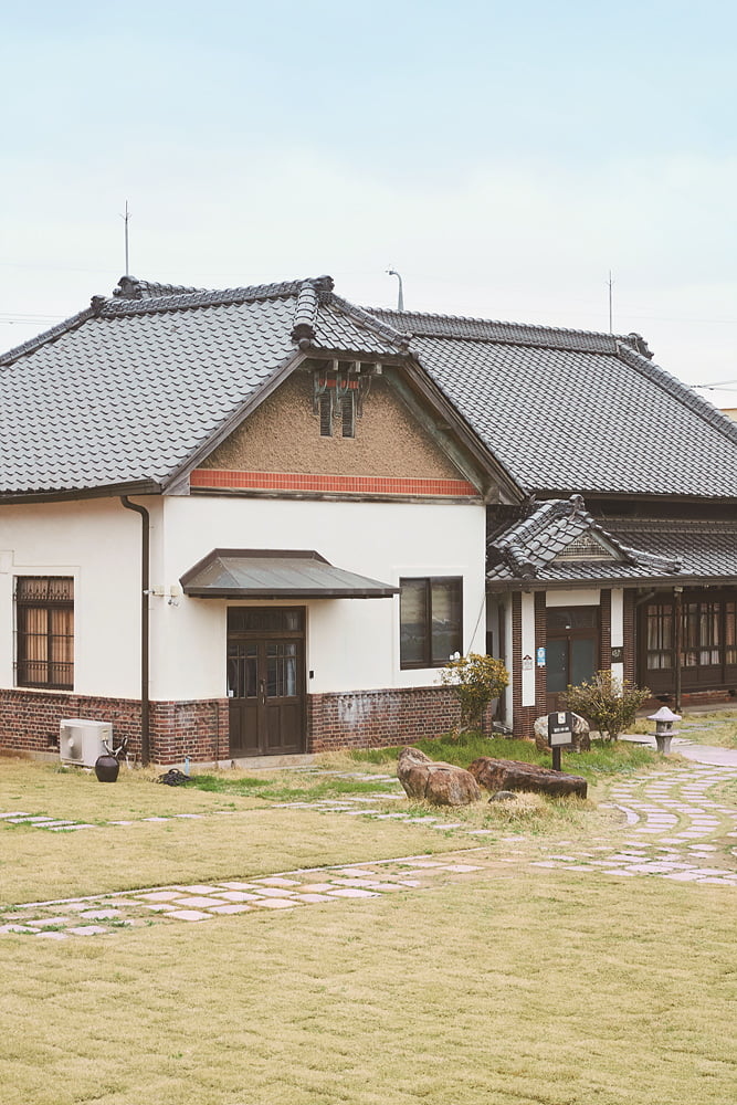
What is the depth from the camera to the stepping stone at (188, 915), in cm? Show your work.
Opposite edges: (166, 915), (211, 915)
True span parallel to the image plane ≈ 33.6 cm
Apparent span = 211 - 166 = 45 px
Focal length ≈ 1550 px
Depth = focal length × true span / apparent span = 1550 × 33.6 / 45 = 1157.3 cm
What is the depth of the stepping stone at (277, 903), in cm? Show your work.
Opposite edges: (255, 904), (299, 904)
True span parallel to the image plane ≈ 33.8 cm
Apparent span = 299 - 255 = 44 px
Depth = focal length × true span / apparent span = 1550 × 33.8 / 44 = 1190.7 cm
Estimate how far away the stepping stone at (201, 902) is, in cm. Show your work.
Opposite edges: (177, 902), (221, 902)
True span parallel to the image plane ≈ 33.8 cm
Apparent span = 221 - 177 = 44 px
Depth = focal length × true span / apparent span = 1550 × 33.8 / 44 = 1190.7 cm
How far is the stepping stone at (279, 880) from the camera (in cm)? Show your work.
Opposite edges: (259, 878), (300, 883)
True span parallel to the image plane ≈ 34.7 cm
Apparent span = √((300 - 259)² + (883 - 878)²) = 41 px
Depth = focal length × true span / apparent span = 1550 × 34.7 / 41 = 1311.8 cm
